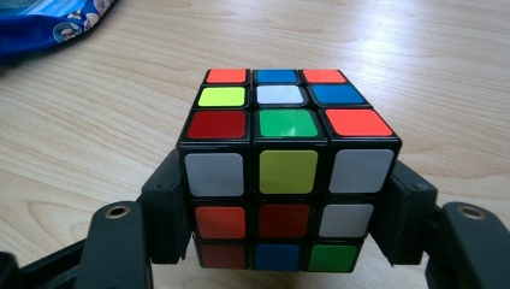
Estimate depth: the blue pack. [cm] Leave out the unit.
Answer: 21.1
Give me the range from the camera to the cube. [cm] Leave out the unit.
Answer: 6.8
With the gripper opened to 2 cm, will the cube fit between the fingers? (yes/no)
Answer: no
